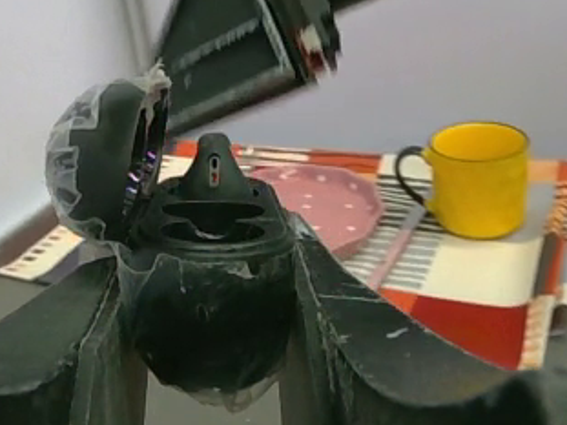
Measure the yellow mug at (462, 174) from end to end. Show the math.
Physical size ≈ 11.0 cm
Edge pixels: (462, 124), (462, 236)
Size in pixels = 236 - 124 = 112 px
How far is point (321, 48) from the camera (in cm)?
29.8
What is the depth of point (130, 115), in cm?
11.4
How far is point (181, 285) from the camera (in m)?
0.11
